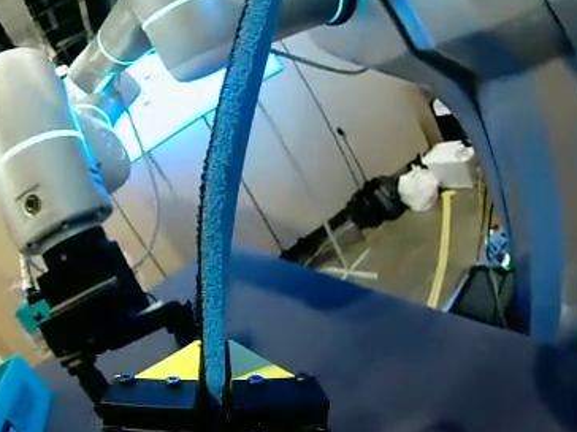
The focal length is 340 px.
[request] Distance from camera to the point at 420,176 minus distance to the point at 254,22: what is it in mm?
[reply] 2156 mm
[request] Give me the range from the camera to the black insole at 235,113. I need it in mm.
[reply] 73 mm
[request] Say the depth of the point at 187,143. I need it in mm.
[reply] 2115 mm
[request] Give the 3D distance separating the black insole at 235,113 and the point at 187,143. I need it in mm.
[reply] 2192 mm
[request] Seen from the camera, which is farther off, the point at 145,314 or the point at 133,73?
[reply] the point at 133,73
[request] Distance of the point at 122,428 from the lens in mm?
[reply] 65 mm
